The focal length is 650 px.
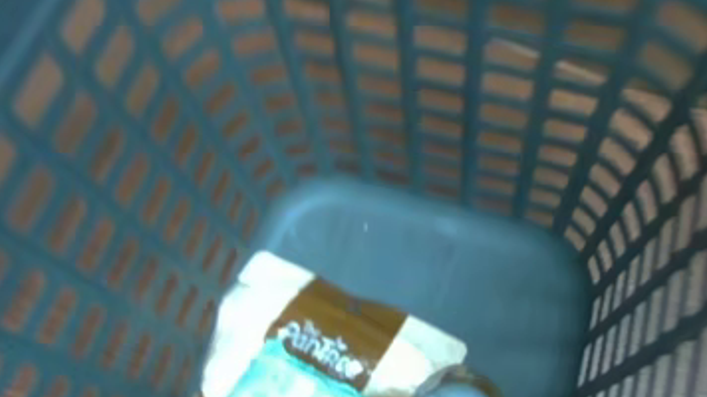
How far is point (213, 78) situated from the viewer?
1.202ft

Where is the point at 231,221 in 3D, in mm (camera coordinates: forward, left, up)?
(424, 75, -15)

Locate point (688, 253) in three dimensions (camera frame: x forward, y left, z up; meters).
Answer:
(0.238, -0.132, -0.021)

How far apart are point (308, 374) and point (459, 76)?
0.602 feet

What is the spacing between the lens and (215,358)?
15.65 inches

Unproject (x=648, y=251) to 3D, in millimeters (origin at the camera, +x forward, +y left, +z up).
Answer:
(295, -143, -25)

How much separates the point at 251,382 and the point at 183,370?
0.06m

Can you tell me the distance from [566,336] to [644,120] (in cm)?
16.1

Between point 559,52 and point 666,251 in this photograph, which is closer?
point 666,251

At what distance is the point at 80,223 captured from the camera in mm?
309

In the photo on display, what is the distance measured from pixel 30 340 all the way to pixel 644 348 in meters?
0.26

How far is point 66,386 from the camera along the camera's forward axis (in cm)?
31.9

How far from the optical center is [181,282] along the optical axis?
389mm

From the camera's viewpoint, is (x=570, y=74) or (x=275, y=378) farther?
(x=275, y=378)

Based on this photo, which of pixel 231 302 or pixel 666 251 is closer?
pixel 666 251

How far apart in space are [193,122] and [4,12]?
118 millimetres

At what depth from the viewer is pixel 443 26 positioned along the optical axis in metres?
0.31

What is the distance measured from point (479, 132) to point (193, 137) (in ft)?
0.51

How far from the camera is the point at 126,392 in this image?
1.177ft

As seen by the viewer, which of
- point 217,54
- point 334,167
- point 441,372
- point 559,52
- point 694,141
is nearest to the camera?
point 694,141

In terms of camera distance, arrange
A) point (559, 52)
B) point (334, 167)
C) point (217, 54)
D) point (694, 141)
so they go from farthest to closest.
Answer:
point (334, 167)
point (217, 54)
point (559, 52)
point (694, 141)

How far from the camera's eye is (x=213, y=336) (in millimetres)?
416

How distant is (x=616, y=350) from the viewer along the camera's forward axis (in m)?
0.30
